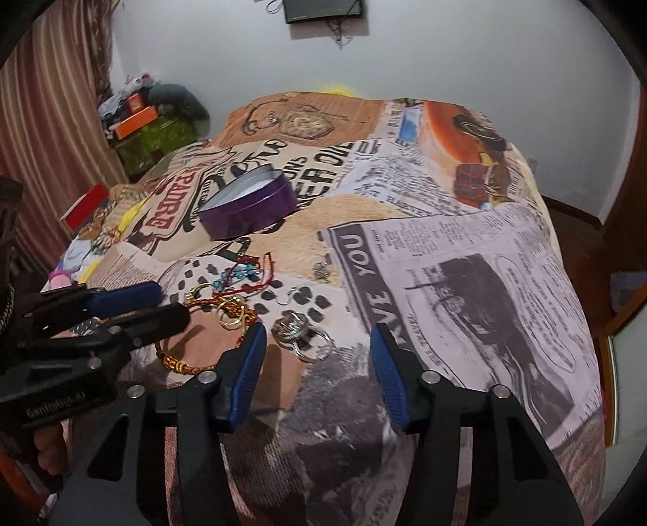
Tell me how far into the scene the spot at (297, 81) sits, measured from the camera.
44.1 in.

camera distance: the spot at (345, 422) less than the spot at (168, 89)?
Yes.

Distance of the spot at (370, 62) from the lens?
37.0 in.

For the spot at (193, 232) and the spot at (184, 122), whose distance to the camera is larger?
The spot at (184, 122).

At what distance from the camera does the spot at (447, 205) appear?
9.6 in.

